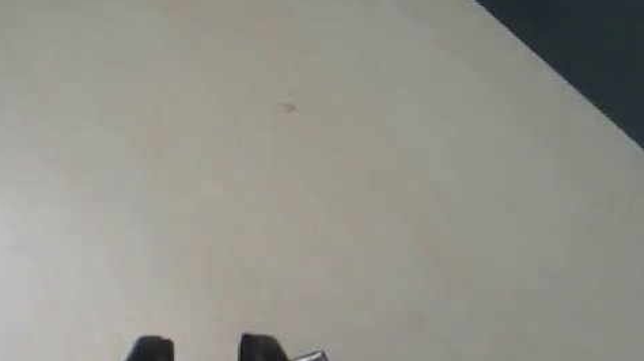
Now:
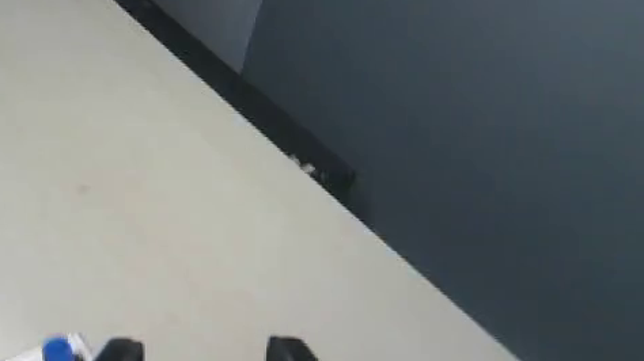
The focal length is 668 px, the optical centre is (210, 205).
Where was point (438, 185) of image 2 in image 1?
out of view
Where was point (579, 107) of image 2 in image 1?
out of view
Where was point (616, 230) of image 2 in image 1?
out of view
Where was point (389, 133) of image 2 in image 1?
out of view
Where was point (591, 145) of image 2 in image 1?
out of view
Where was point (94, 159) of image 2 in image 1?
[304, 61]
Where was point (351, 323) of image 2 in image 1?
out of view
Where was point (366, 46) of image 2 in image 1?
out of view
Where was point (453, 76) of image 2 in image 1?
out of view
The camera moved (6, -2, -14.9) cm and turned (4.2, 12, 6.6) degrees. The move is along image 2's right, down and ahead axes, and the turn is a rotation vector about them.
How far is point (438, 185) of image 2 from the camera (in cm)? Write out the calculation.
Same point in image 1: out of view, so can't triangulate
Estimated depth ≈ 84.6 cm
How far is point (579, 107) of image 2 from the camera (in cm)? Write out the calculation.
Same point in image 1: out of view, so can't triangulate
Estimated depth ≈ 67.9 cm
